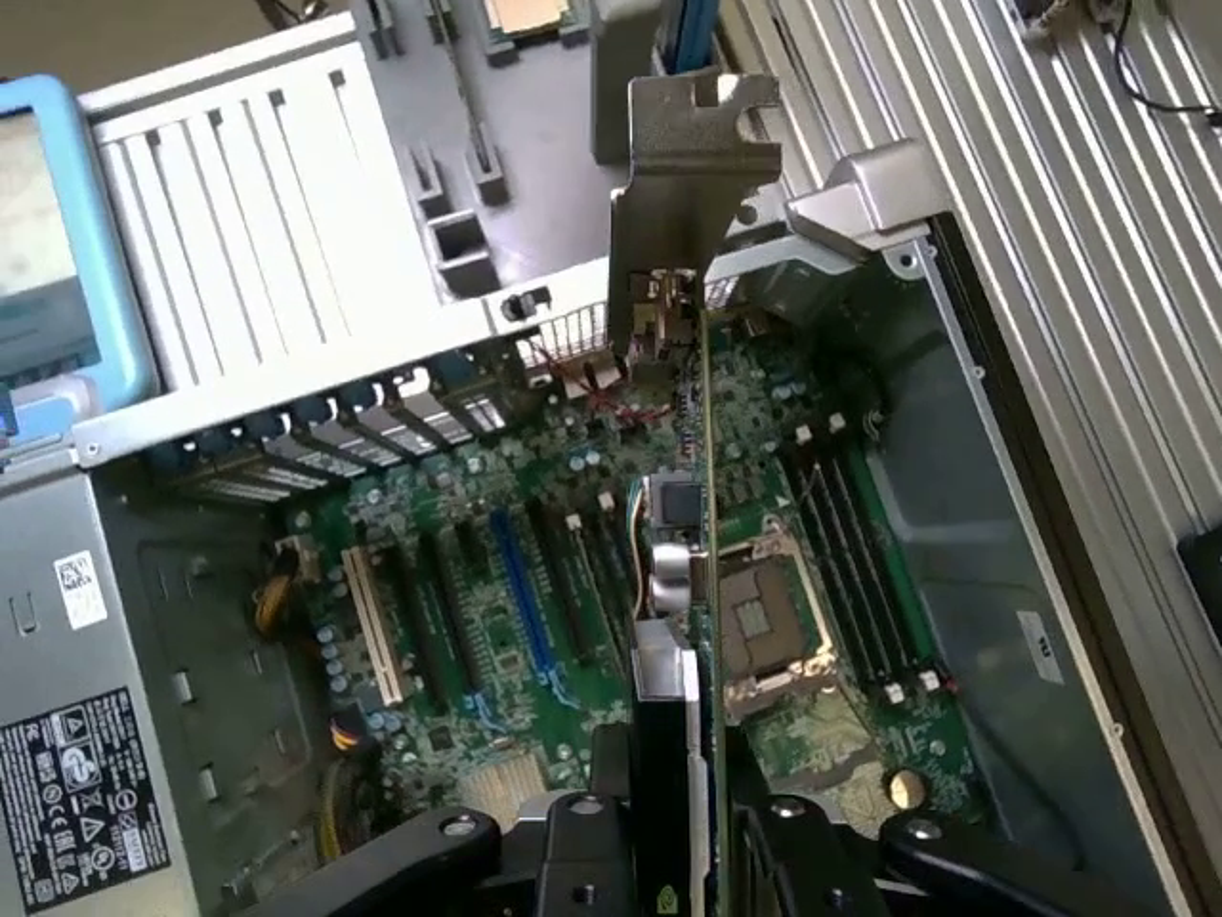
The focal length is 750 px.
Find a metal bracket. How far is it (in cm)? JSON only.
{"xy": [875, 201], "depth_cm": 28.8}
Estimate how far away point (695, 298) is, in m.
0.14
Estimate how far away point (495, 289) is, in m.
0.45
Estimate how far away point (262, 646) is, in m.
0.36
